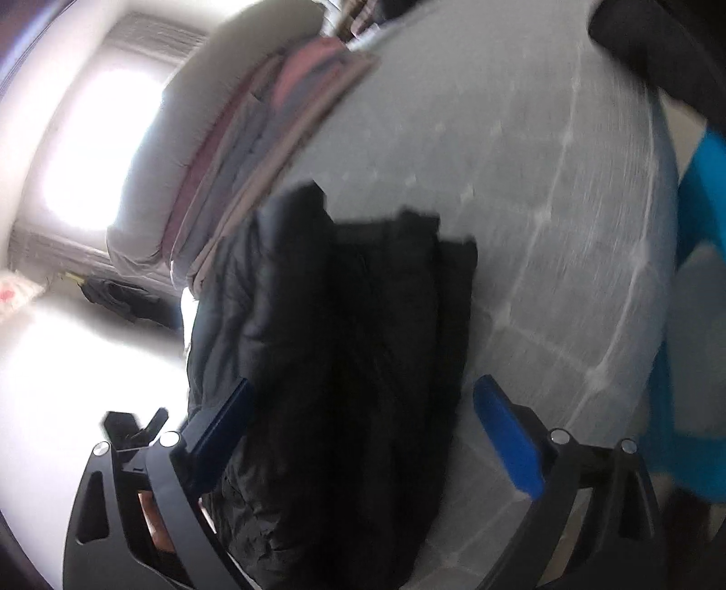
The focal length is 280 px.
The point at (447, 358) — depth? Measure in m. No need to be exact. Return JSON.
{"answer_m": 0.15}
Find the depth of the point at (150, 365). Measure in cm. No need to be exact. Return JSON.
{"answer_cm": 146}
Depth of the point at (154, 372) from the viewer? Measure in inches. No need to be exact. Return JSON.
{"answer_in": 56}
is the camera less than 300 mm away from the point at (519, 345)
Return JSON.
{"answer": true}
